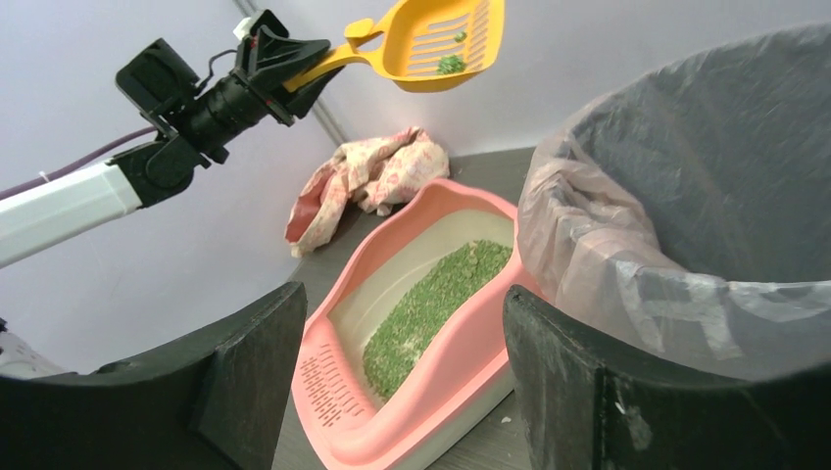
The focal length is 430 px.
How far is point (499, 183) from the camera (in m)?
0.79
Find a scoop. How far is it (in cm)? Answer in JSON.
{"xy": [431, 29], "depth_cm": 37.6}
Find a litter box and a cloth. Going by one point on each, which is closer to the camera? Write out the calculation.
Litter box: pixel (370, 435), depth: about 41.0 cm
Cloth: pixel (379, 168), depth: about 90.0 cm
Comparison: 41.0 < 90.0
Closer to the camera: litter box
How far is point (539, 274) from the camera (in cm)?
28.5
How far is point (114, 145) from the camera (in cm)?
73.7
